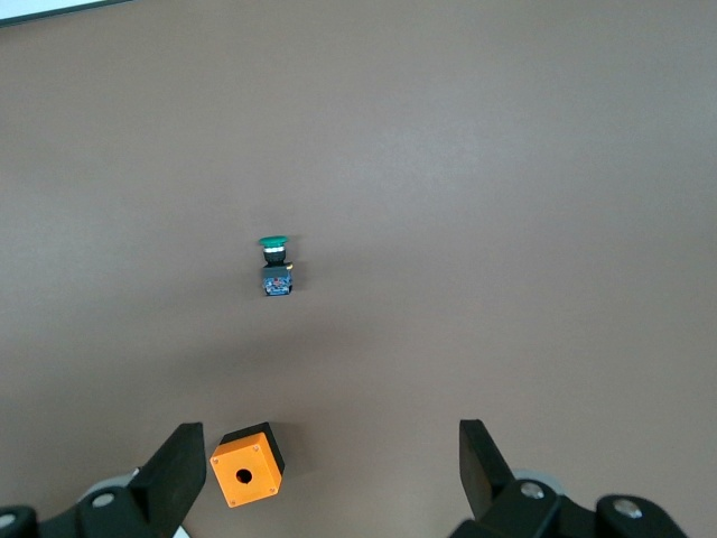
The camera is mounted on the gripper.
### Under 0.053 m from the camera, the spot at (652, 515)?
no

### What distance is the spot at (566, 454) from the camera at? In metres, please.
approximately 0.654 m

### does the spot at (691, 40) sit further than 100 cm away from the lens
no

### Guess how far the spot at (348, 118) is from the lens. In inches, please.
approximately 22.8 in

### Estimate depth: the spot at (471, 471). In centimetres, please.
approximately 13.4 cm

